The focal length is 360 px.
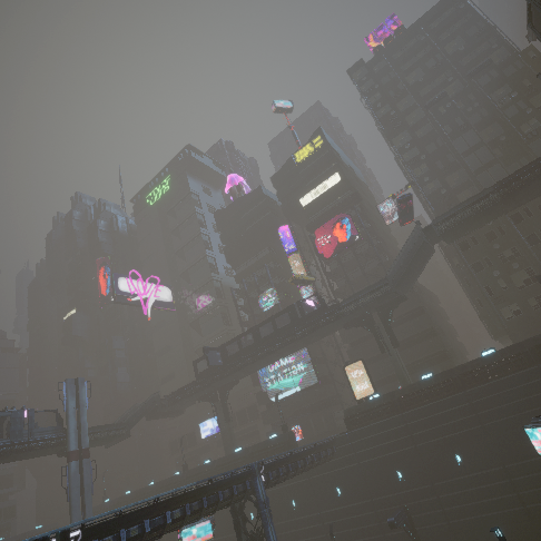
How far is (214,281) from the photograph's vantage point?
7502 cm

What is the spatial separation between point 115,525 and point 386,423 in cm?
2441

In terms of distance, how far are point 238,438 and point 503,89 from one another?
64121 millimetres

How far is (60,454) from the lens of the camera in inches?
1620

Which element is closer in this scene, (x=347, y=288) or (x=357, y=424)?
(x=357, y=424)

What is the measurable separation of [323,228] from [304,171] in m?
12.5

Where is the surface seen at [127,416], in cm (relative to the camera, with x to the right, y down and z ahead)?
(-1863, 1923, 4723)

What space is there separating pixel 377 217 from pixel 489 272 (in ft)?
76.4

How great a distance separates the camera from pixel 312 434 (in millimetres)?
48598

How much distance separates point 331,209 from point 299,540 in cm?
4166

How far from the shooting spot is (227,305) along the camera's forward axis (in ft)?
240

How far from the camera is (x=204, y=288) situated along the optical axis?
248ft

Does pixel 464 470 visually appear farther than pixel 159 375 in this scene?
No

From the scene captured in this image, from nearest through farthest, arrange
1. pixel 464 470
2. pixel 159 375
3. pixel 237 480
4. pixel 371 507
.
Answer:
pixel 237 480
pixel 464 470
pixel 371 507
pixel 159 375

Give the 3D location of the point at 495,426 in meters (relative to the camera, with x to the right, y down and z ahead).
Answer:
(18.36, 12.72, 27.90)

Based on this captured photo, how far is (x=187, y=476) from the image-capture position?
47.2 m

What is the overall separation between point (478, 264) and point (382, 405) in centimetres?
2005

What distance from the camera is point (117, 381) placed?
7992cm

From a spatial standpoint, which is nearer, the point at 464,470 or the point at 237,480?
the point at 237,480

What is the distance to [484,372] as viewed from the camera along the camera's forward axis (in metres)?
29.8

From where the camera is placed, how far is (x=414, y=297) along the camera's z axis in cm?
4436

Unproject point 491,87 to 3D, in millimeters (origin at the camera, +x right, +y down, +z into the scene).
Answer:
(27569, -22753, 43543)

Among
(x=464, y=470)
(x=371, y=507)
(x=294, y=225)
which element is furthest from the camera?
(x=294, y=225)
